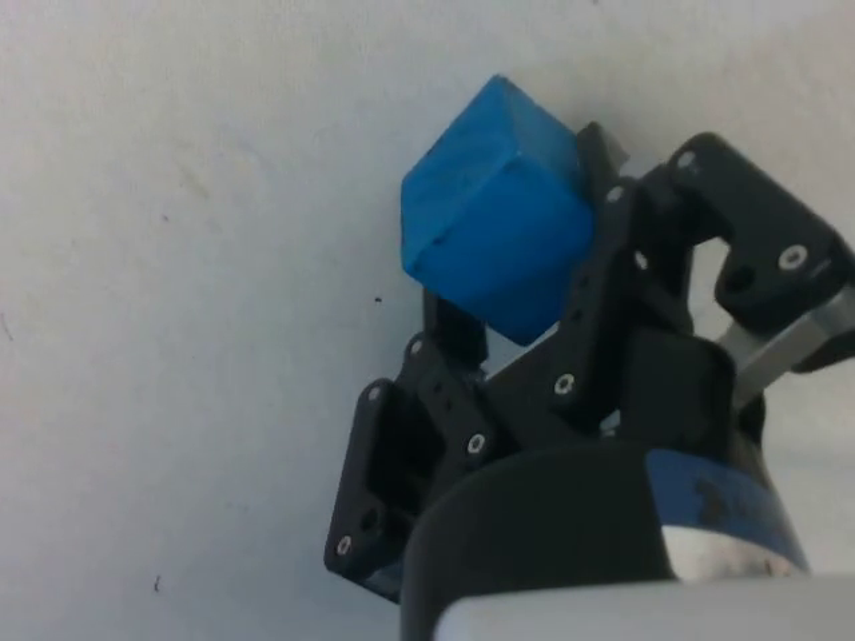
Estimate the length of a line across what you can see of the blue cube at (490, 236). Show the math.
True span ≈ 6.5 cm
Edge pixels: (442, 297), (573, 135)
Apparent span = √((573 − 442)² + (297 − 135)²) = 208 px
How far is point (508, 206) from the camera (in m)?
0.219
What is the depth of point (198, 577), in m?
0.412
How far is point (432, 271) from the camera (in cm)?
23.2
